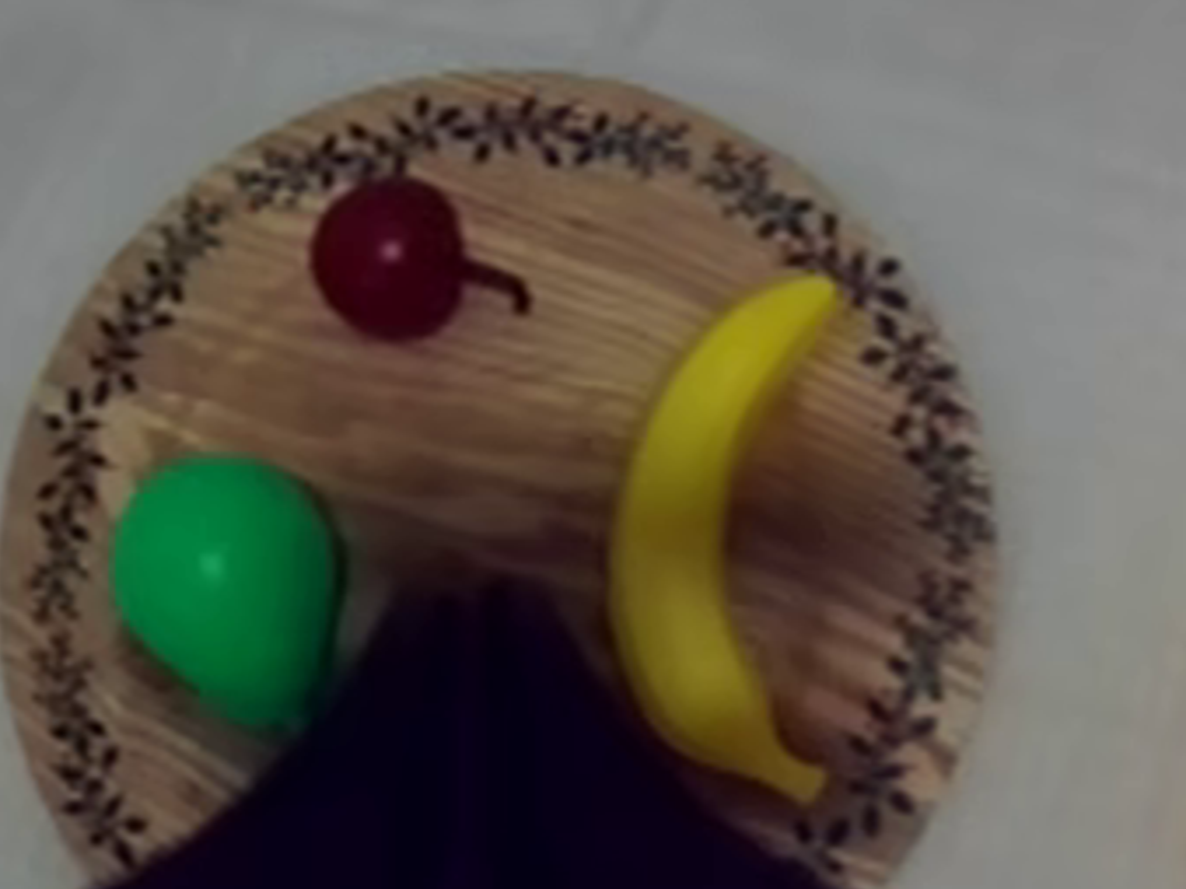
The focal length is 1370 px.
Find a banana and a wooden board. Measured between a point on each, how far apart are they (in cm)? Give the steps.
Banana: at (694, 684), depth ≈ 35.6 cm
Wooden board: at (460, 432), depth ≈ 41.1 cm
Difference in the image plane ≈ 9.2 cm
Depth difference = 41.1 - 35.6 = 5.5 cm
Straight-line distance = sqrt(difference in the image plane^2 + depth difference^2) = sqrt(9.2^2 + 5.5^2) = 10.7 cm
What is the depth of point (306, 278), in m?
0.429
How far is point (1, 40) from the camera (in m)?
0.477
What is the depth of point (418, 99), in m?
0.433
